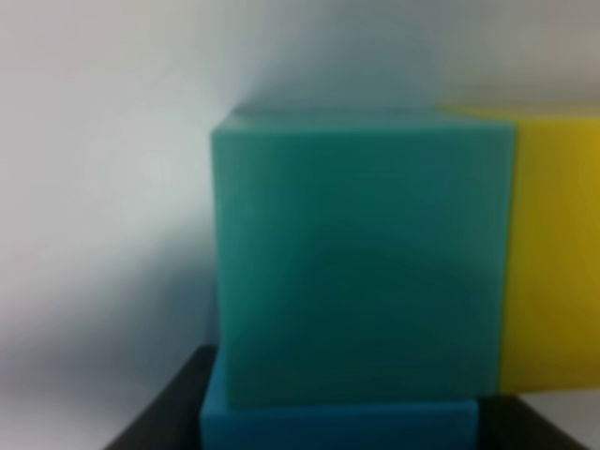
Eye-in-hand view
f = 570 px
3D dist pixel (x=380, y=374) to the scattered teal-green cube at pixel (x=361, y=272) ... 1.7 centimeters
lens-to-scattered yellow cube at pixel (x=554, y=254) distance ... 8.6 centimeters
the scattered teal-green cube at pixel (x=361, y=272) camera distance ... 8.1 centimeters
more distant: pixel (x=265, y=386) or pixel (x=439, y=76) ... pixel (x=439, y=76)
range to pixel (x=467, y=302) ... 8.4 centimeters
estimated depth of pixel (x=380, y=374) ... 8.6 centimeters
